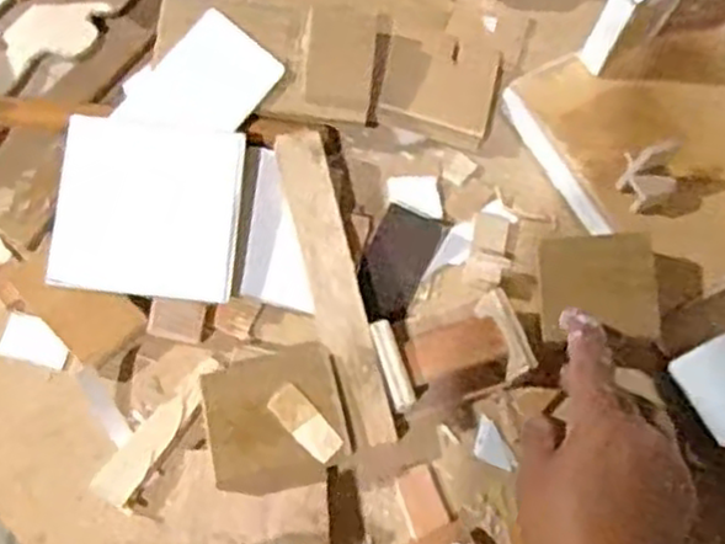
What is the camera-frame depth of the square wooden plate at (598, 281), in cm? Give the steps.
Opposite edges: (538, 288), (658, 288)
Real span across the view ≈ 6.6 cm
Span in pixels = 658 - 538 = 120 px
Focal length ≈ 860 px
Distance from the camera = focal length · real span / span in pixels = 860 · 6.6 / 120 = 47.3 cm
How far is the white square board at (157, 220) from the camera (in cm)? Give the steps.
Opposite edges: (56, 197), (238, 220)
Real span across the view ≈ 10.4 cm
Span in pixels = √((238 - 56)² + (220 - 197)²) = 183 px
Distance from the camera = focal length · real span / span in pixels = 860 · 10.4 / 183 = 48.9 cm
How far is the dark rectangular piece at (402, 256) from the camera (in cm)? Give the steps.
Opposite edges: (424, 214), (371, 321)
Real span across the view ≈ 7.0 cm
Span in pixels = √((424 - 371)² + (321 - 214)²) = 119 px
Distance from the camera = focal length · real span / span in pixels = 860 · 7.0 / 119 = 50.6 cm
